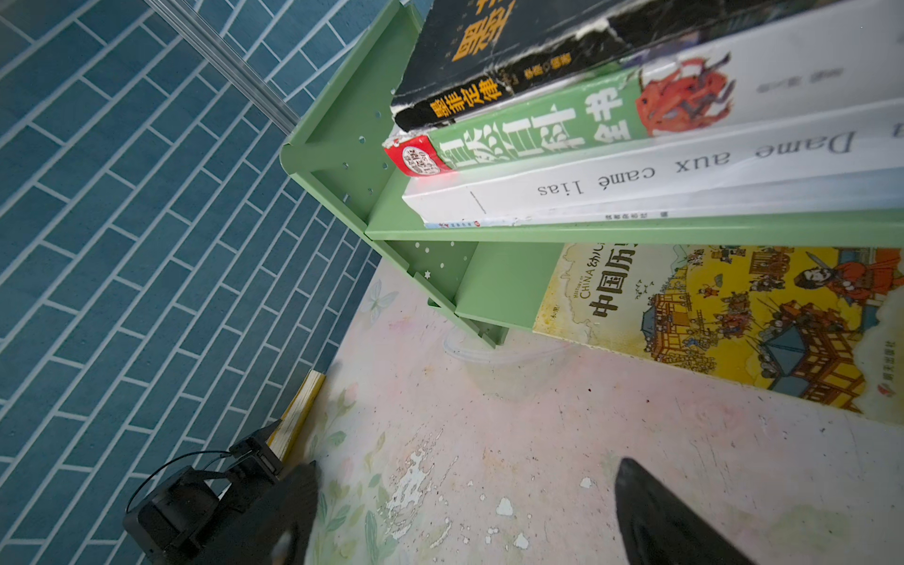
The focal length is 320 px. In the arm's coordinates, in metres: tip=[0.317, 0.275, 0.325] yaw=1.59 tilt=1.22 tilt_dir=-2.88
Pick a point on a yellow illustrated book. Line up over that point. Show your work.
Yellow illustrated book: pixel (709, 318)
Where the gripper would land: (641, 536)
Error right in the image ≈ 0.108 m
Error up in the image ≈ 0.115 m
Image right, in the arm's axes = (cos(yaw), sin(yaw)) = (cos(1.59), sin(1.59)) = (-0.019, 1.000)
Image up, in the arm's axes = (-sin(yaw), cos(yaw)) = (-1.000, -0.019)
Move = error right × image right + error up × image up = 0.108 × (-0.019, 1.000) + 0.115 × (-1.000, -0.019) = (-0.117, 0.106) m
Goal = tip + move = (0.317, 0.275) + (-0.117, 0.106) = (0.200, 0.381) m
Length of the move = √((-0.117)² + 0.106²) = 0.158 m
Lined up to begin with (within 0.02 m)? 0.158 ≥ 0.02, so no
